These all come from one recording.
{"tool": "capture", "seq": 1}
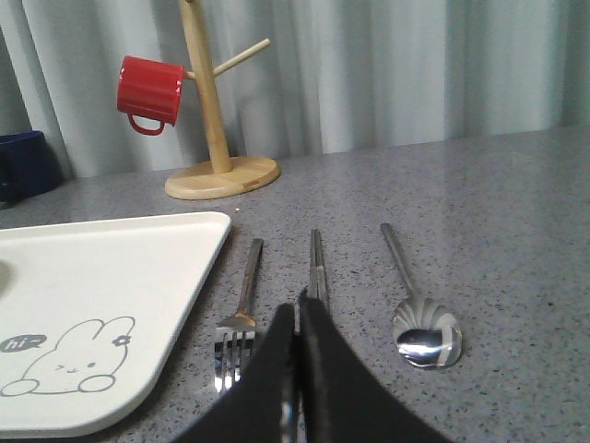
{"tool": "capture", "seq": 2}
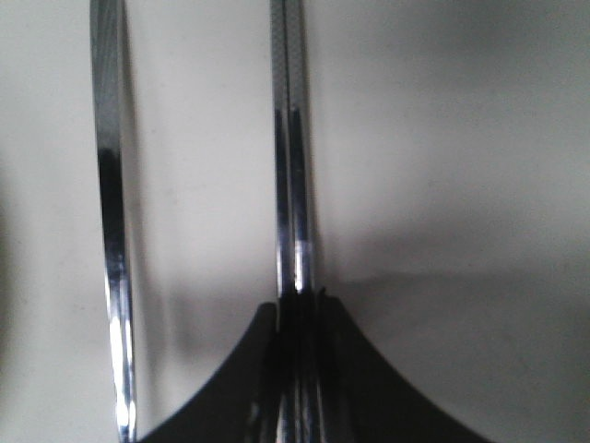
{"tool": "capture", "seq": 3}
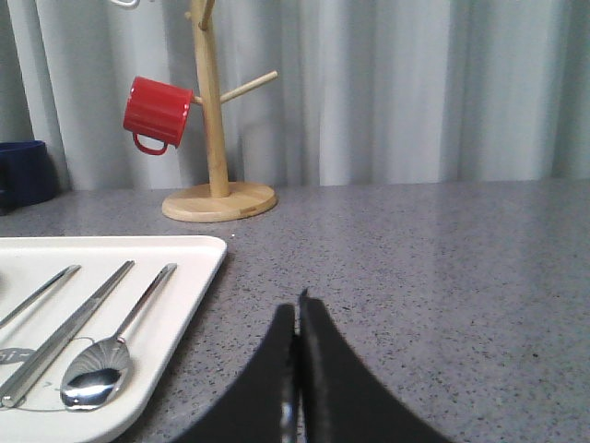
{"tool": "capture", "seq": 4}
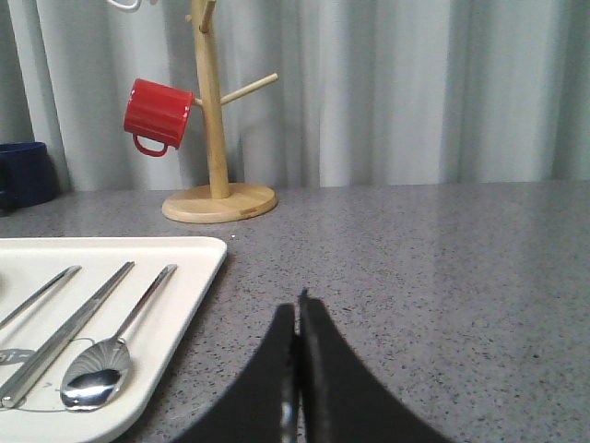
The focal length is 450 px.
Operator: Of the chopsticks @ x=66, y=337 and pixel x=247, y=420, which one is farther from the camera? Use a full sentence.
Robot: Looking at pixel x=247, y=420 and the chopsticks @ x=66, y=337, the one further back is the chopsticks @ x=66, y=337.
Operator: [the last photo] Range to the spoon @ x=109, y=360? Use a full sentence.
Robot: As far as I can tell, the spoon @ x=109, y=360 is 27.7 cm from the camera.
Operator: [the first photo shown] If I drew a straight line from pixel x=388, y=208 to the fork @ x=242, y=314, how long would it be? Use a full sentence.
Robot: The actual distance between pixel x=388, y=208 and the fork @ x=242, y=314 is close to 21.4 cm.
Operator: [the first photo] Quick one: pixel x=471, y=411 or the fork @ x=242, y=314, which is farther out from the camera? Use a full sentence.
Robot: Comparing how far the fork @ x=242, y=314 and pixel x=471, y=411 are from the camera, the farther is the fork @ x=242, y=314.
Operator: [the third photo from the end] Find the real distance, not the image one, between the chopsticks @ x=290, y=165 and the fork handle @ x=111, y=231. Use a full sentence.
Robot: Measured in 3D, the distance from the chopsticks @ x=290, y=165 to the fork handle @ x=111, y=231 is 5.6 cm.
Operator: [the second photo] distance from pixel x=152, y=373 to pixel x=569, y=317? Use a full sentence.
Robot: The distance of pixel x=152, y=373 from pixel x=569, y=317 is about 11.6 cm.
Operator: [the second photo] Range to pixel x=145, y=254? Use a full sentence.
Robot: The distance between the lens and pixel x=145, y=254 is 13.4 cm.
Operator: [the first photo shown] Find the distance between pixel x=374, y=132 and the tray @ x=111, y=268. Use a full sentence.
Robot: The 3D distance between pixel x=374, y=132 and the tray @ x=111, y=268 comes to 42.3 cm.
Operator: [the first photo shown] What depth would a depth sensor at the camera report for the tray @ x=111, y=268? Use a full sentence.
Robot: From where the picture was taken, the tray @ x=111, y=268 is about 39.3 cm away.
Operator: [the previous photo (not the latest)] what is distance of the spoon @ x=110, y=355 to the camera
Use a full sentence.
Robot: The camera is separated from the spoon @ x=110, y=355 by 28.0 cm.
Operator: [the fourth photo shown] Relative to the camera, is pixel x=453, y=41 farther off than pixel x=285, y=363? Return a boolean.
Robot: True
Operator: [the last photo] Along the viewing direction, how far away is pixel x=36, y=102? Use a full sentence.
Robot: The distance between the camera and pixel x=36, y=102 comes out to 67.7 cm.
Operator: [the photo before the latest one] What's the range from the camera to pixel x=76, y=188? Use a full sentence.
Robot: From where the picture was taken, pixel x=76, y=188 is about 71.0 cm away.
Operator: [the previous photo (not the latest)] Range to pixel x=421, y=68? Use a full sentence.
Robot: Seen from the camera, pixel x=421, y=68 lies at a depth of 62.4 cm.
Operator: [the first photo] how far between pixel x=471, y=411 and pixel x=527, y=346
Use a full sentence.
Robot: The real-world distance between pixel x=471, y=411 and pixel x=527, y=346 is approximately 6.0 cm.
